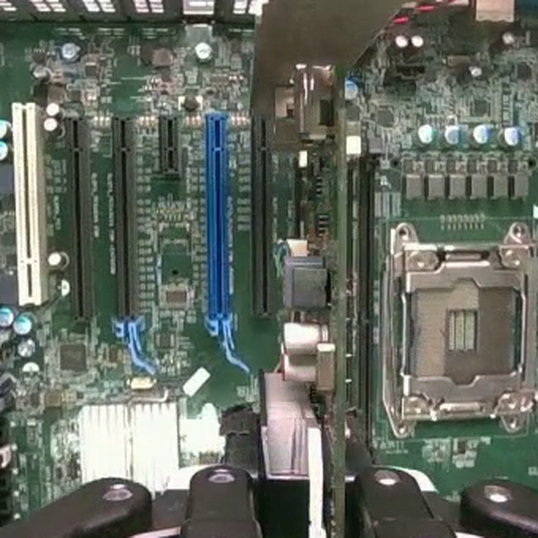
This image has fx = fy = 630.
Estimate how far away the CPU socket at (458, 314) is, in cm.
30.1
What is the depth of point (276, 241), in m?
0.286
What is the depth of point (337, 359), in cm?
11.9
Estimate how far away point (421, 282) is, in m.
0.289
